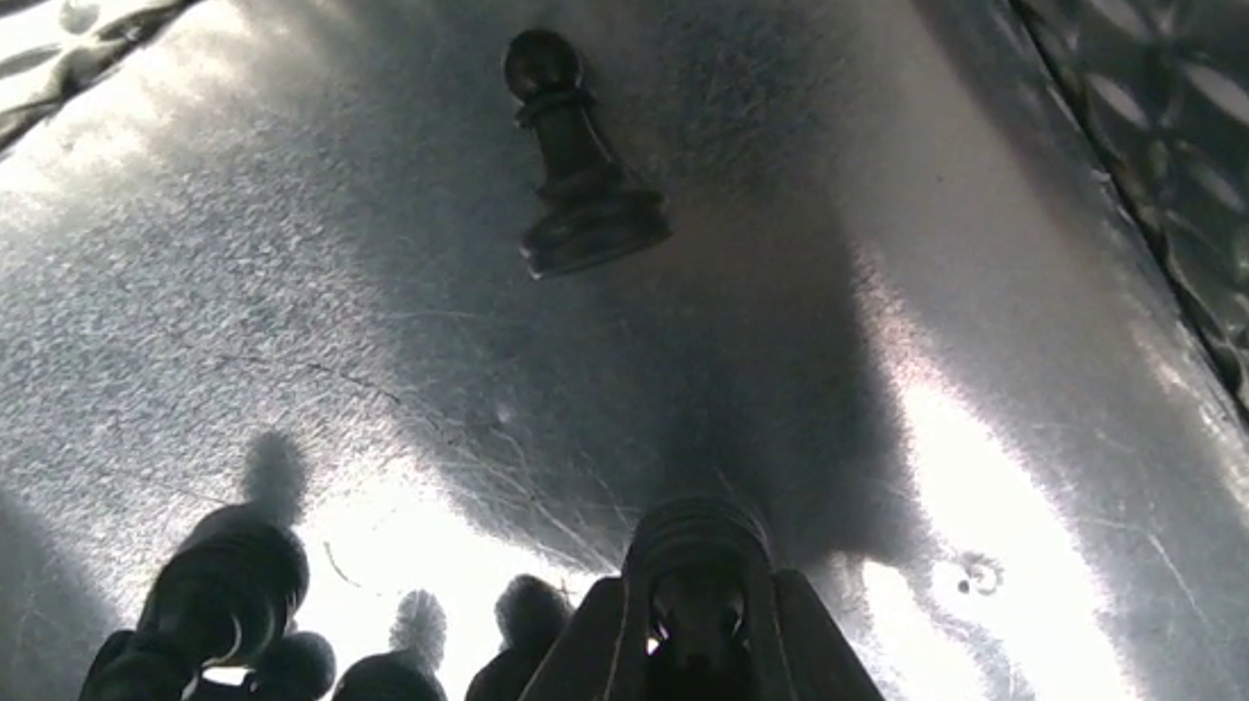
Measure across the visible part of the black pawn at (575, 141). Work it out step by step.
Real size ≈ 2.4 cm
Edges: (554, 32), (599, 262)
Size in the image = √((599 - 554)² + (262 - 32)²) = 234 px
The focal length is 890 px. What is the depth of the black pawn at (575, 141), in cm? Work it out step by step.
Distance = focal length · real size / size in the image = 890 · 2.4 / 234 = 9.1 cm
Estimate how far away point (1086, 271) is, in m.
0.097
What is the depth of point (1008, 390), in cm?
10.0
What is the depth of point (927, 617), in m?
0.107
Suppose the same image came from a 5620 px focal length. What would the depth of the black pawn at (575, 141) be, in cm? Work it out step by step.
Distance = focal length · real size / size in the image = 5620 · 2.4 / 234 = 57.6 cm
